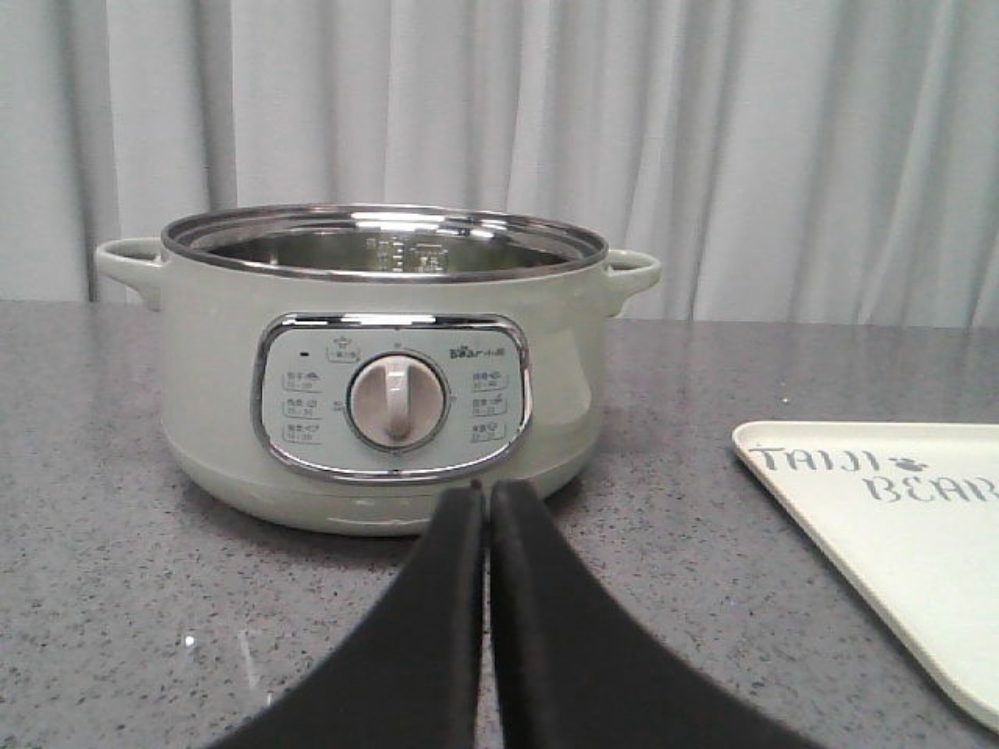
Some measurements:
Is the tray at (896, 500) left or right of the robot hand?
right
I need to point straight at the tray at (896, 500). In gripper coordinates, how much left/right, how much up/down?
right 234 mm / down 166 mm
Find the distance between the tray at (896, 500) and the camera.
about 427 mm
